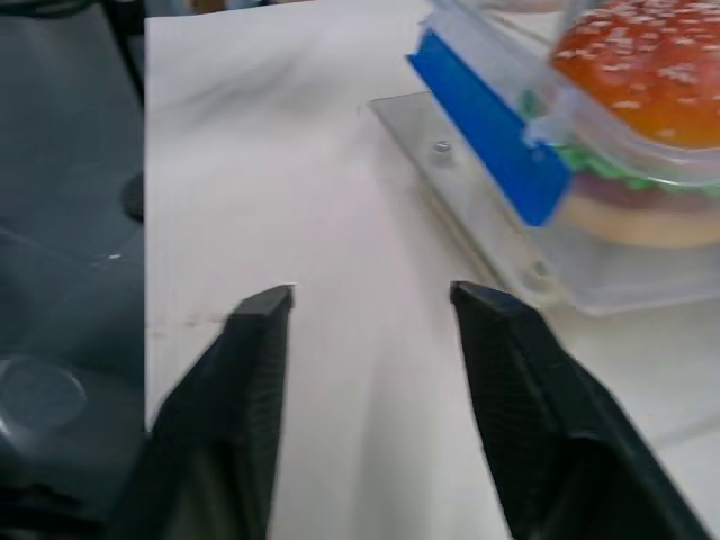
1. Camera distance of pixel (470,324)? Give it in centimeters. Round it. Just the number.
9
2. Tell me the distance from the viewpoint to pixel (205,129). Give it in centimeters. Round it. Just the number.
34
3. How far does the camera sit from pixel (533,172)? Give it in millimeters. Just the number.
164
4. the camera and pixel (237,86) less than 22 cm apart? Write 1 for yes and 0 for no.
0
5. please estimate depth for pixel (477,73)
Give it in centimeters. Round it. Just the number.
20
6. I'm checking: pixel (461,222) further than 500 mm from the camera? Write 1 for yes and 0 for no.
0
